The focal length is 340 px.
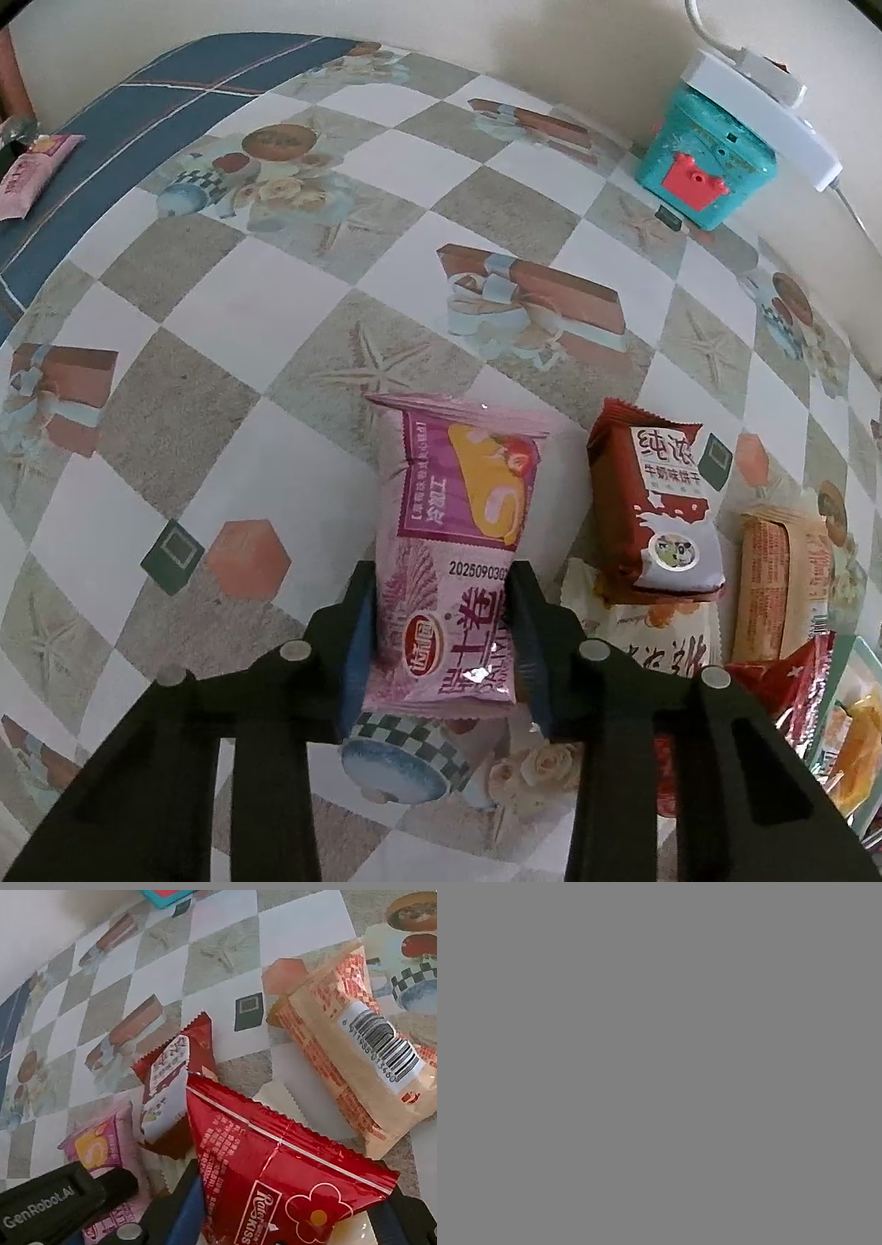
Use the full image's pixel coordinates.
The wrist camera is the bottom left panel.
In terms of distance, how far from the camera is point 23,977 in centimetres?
50.9

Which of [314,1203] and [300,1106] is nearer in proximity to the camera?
[314,1203]

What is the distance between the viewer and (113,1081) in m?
0.263

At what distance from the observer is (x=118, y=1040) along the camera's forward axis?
0.279 meters

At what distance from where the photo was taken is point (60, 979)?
414mm

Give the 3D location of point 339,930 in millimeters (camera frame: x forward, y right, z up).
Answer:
(201, 77, 92)

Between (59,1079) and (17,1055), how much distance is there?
15.1cm

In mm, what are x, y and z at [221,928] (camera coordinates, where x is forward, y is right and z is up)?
(266, -1, 115)

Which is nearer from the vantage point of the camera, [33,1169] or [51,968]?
[33,1169]

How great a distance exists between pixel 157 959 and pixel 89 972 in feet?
0.396

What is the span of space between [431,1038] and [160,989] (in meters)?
0.207

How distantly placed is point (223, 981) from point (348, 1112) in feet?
0.463

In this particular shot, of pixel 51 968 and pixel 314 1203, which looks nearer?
pixel 314 1203

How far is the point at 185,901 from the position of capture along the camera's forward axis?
1.042ft

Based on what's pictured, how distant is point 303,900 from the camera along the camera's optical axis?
0.754 ft

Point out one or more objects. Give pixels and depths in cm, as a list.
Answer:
- orange wafer packet [366, 1063]: 12.3 cm
- red Rice Kiss packet [277, 1184]: 9.2 cm
- pink packet [105, 1151]: 19.0 cm

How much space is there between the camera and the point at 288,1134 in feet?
0.311

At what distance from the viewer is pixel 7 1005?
53.1 cm
